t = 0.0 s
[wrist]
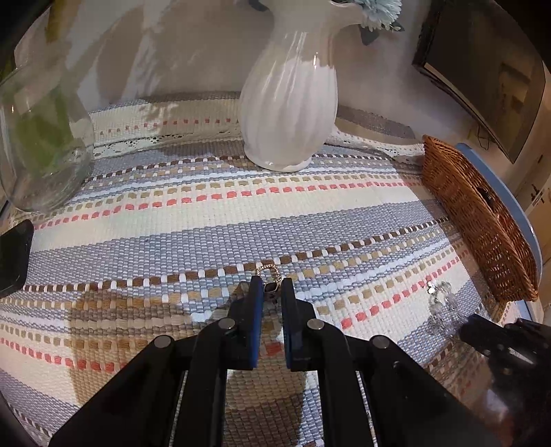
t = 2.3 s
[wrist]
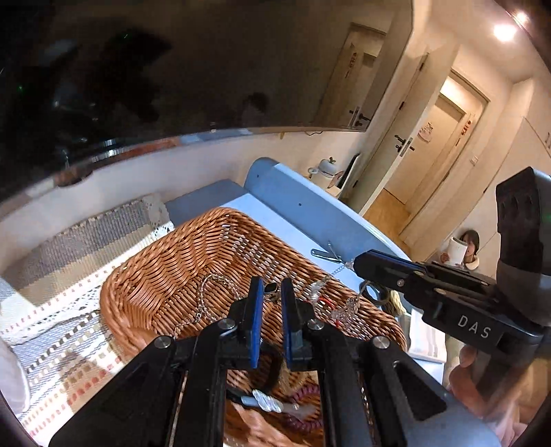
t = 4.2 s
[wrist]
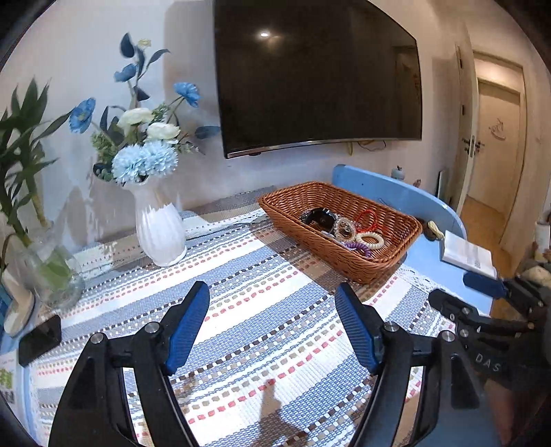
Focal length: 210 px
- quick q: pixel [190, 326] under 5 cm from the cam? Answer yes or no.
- No.
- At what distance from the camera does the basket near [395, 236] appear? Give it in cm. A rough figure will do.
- 36 cm.
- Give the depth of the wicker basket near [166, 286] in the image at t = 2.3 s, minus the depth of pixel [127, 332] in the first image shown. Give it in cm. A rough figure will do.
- 10 cm.
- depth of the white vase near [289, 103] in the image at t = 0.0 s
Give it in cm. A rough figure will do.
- 14 cm.
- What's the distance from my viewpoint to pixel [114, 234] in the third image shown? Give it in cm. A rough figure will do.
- 38 cm.
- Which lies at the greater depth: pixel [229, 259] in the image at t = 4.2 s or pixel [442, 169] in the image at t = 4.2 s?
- Pixel [442, 169] in the image at t = 4.2 s.
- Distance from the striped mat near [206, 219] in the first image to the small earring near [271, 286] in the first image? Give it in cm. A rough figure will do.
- 7 cm.
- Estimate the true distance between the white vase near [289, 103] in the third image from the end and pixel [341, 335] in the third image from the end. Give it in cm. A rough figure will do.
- 16 cm.
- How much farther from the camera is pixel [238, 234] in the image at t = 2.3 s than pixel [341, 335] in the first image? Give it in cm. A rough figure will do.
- 18 cm.
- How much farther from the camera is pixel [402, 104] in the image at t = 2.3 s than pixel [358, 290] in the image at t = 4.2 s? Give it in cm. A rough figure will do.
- 119 cm.
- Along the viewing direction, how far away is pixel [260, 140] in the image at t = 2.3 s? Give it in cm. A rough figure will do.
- 41 cm.
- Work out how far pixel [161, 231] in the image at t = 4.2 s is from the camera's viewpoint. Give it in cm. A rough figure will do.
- 32 cm.
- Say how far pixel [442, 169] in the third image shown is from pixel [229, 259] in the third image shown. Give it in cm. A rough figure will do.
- 221 cm.
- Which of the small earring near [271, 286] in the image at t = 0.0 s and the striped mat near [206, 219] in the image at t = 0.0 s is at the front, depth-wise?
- The small earring.
